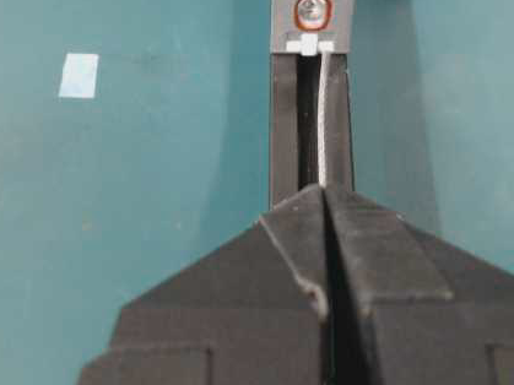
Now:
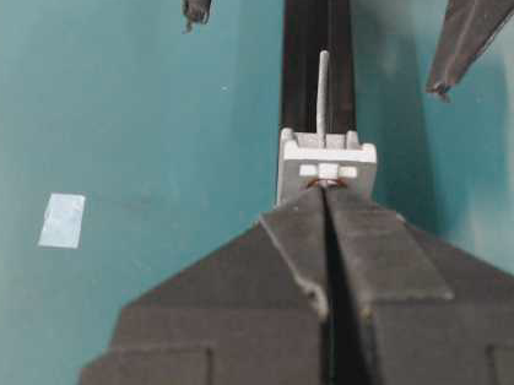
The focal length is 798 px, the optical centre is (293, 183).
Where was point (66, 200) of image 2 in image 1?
[82, 59]
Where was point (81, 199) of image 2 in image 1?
[95, 57]
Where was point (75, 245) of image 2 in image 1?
[92, 96]
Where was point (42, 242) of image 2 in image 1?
[61, 94]
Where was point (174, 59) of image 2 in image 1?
out of view
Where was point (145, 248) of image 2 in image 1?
[155, 96]
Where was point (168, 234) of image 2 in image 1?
[176, 84]
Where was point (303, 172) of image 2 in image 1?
out of view
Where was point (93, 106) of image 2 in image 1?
out of view
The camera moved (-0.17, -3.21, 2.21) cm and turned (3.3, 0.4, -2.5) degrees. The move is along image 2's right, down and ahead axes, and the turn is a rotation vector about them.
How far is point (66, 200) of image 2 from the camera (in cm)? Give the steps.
In image 1: (82, 59)
Lens distortion: small
With the camera's turn undone = (82, 59) rotated by (-3.3, -0.4, 2.5) degrees = (82, 96)
Disparity in y = 96 − 200 = -104 px
Pixels from centre = 96 − 183 = -87 px
Depth = (focal length × move down − pixels from centre × move ahead) ÷ disparity = (798 × (-3.21) − (-87) × 2.21) ÷ (-104) = (-2561.58 − (-192.27)) ÷ (-104) = -2369.31 ÷ (-104) = 22.8 cm
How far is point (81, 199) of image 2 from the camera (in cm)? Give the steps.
In image 1: (95, 57)
Lens distortion: small
With the camera's turn undone = (95, 57) rotated by (-3.3, -0.4, 2.5) degrees = (95, 95)
Disparity in y = 95 − 199 = -104 px
Pixels from centre = 95 − 183 = -88 px
Depth = (focal length × move down − pixels from centre × move ahead) ÷ disparity = (798 × (-3.21) − (-88) × 2.21) ÷ (-104) = (-2561.58 − (-194.48)) ÷ (-104) = -2367.1 ÷ (-104) = 22.8 cm
